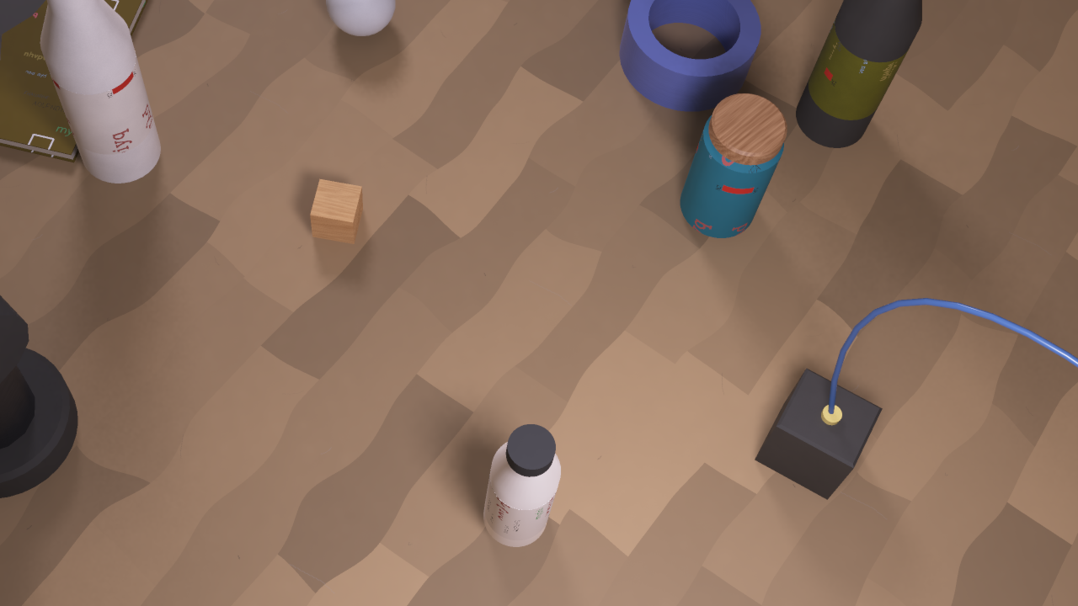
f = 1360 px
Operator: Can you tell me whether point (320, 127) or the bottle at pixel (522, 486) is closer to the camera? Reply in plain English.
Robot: For point (320, 127) versus the bottle at pixel (522, 486), closer to the camera is the bottle at pixel (522, 486).
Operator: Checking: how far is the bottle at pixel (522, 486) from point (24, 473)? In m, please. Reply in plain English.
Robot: The 3D distance between the bottle at pixel (522, 486) and point (24, 473) comes to 0.336 m.
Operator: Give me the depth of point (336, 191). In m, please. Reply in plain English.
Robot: The range from the camera to point (336, 191) is 1.025 m.
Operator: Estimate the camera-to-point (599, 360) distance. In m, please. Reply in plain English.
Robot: The range from the camera to point (599, 360) is 1.016 m.
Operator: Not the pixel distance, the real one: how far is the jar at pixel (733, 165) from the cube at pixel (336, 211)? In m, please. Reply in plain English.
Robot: The distance from the jar at pixel (733, 165) to the cube at pixel (336, 211) is 0.295 m.
